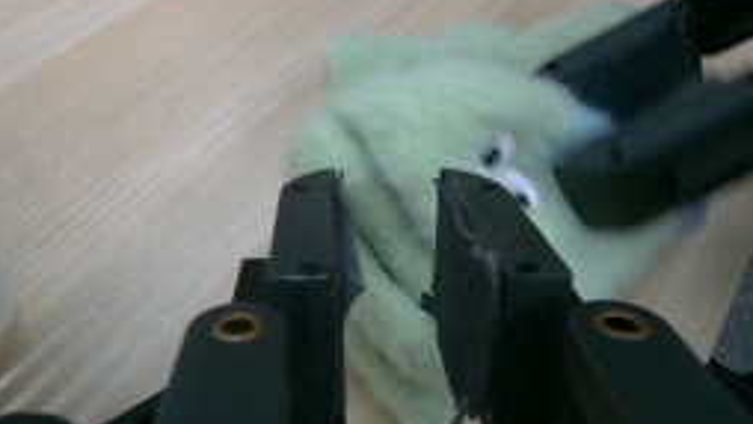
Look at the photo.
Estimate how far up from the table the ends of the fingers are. Approx. 51 millimetres.
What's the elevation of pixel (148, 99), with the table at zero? Approx. 0 millimetres.
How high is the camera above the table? Approx. 147 millimetres.
